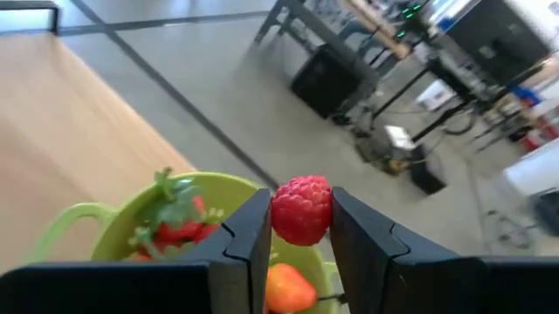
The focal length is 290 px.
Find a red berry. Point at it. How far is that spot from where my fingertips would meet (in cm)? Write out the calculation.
Where the fingertips would meet: pixel (305, 203), depth ≈ 10.9 cm
Red berry: pixel (301, 200), depth ≈ 9.9 cm
Forward = object depth − fingertip depth = 9.9 − 10.9 = -1.0 cm
Right of the fingertips ≈ -0.2 cm
Down from the fingertips ≈ -0.3 cm
Straight-line distance = √(forward² + right² + down²) = √((-1.0)² + (-0.2)² + (-0.3)²) = 1.1 cm
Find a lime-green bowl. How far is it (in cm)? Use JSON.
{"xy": [228, 190], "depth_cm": 20.9}
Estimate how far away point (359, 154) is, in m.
2.70
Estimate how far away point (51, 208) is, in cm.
19.6
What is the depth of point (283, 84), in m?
2.70
